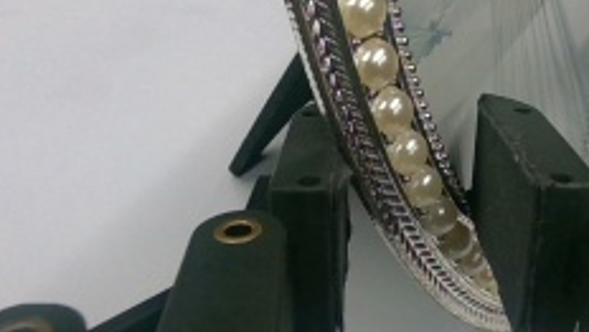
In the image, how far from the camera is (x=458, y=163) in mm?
105

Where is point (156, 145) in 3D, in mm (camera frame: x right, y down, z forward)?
(-52, -8, 222)

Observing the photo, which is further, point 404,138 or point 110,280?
point 110,280

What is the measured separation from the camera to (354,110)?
0.287 ft

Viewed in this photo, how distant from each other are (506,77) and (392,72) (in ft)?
0.142

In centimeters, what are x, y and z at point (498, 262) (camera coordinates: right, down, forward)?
(3.4, 1.6, 8.8)

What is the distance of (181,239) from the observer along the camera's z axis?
0.192 meters

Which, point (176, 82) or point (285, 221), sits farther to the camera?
point (176, 82)

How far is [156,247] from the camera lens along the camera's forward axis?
7.54 inches

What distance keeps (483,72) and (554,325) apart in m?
0.054

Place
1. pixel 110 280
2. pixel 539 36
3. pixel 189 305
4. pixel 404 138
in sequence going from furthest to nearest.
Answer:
pixel 110 280 → pixel 539 36 → pixel 404 138 → pixel 189 305

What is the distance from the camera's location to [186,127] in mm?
226

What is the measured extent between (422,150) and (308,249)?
0.026 meters

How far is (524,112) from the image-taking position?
96mm

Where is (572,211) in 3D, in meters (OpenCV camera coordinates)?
(0.039, 0.006, 0.073)

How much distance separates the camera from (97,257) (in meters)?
0.192

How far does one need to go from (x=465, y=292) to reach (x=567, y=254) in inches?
1.17

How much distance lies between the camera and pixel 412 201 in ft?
0.306

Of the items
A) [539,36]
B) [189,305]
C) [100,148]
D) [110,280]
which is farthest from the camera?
[100,148]

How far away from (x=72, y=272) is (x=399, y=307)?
106 mm

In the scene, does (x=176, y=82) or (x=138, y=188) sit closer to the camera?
(x=138, y=188)

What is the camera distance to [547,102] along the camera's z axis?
0.130m

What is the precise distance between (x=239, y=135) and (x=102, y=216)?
0.185ft
